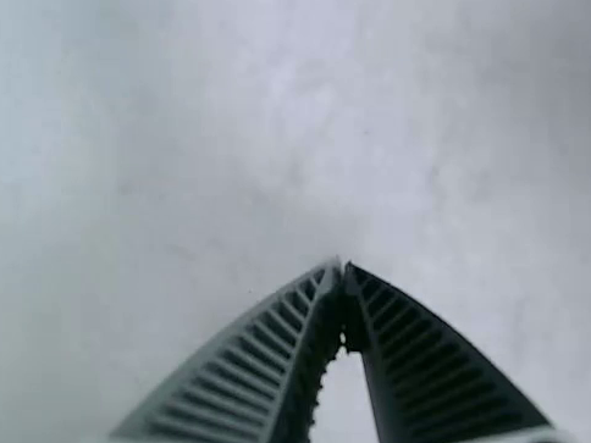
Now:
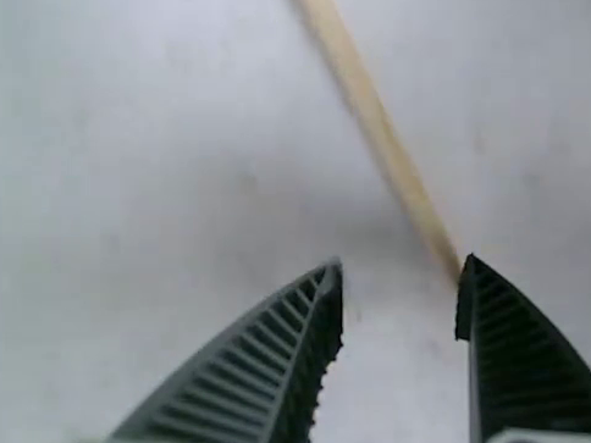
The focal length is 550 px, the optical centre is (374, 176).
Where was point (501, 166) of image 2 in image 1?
out of view
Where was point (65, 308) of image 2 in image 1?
[383, 67]
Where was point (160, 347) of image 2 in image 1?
[451, 116]
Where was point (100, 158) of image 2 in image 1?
out of view
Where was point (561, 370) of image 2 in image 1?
on the gripper
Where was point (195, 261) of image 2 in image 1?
[503, 49]
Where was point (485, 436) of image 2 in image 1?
on the gripper
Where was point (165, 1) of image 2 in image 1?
out of view
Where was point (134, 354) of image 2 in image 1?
[427, 117]
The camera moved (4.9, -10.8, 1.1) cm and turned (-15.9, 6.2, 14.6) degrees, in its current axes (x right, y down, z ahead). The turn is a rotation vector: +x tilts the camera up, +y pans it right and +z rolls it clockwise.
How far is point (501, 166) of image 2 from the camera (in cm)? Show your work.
Same point in image 1: out of view, so can't triangulate
Depth ≈ 13.1 cm
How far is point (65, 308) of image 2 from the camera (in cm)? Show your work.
Same point in image 1: (383, 67)
Lens distortion: small
With the camera's turn undone = (383, 67) rotated by (15.9, -6.2, -14.6) degrees = (270, -96)
Parallax in y = -96 - 308 = -404 px
Pixels from centre = -96 - 176 = -272 px
Depth = (focal length × move down - pixels from centre × move ahead) / parallax = (550 × (-10.8) - (-272) × 1.1) / (-404) = (-5940 - (-299.2)) / (-404) = -5640.8 / (-404) = 14.0 cm
